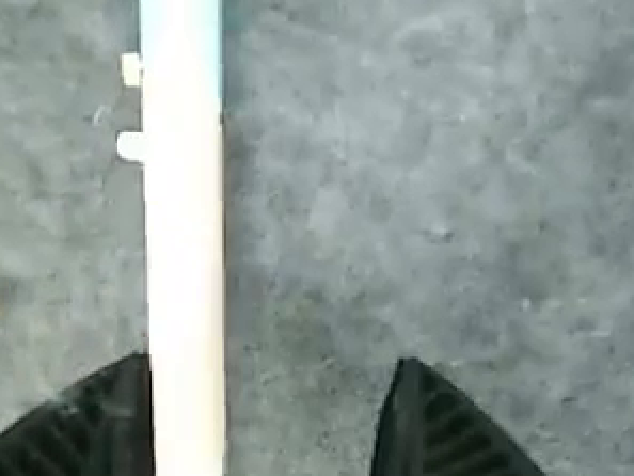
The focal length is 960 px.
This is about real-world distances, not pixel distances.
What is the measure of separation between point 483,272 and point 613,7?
0.159ft

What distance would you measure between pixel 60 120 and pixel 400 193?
58mm

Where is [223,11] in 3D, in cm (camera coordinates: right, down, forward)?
(-1.5, -3.6, 15.2)

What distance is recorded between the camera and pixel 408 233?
16.6cm

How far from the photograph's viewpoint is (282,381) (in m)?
0.17

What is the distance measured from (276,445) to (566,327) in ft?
0.18

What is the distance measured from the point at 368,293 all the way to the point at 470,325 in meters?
0.02

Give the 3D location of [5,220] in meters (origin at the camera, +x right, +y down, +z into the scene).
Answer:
(-0.051, -0.003, 0.154)

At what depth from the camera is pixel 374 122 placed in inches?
6.32

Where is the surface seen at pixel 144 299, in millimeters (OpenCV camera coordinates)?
(-29, 11, 161)

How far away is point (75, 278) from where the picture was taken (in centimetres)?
15.8

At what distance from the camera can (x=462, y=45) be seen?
0.16m

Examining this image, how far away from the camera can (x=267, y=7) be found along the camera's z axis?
0.15 meters

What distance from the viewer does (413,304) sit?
169 millimetres

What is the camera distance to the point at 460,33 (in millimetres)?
160

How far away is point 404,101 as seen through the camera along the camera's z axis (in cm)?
16.0

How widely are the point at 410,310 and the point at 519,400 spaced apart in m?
0.03
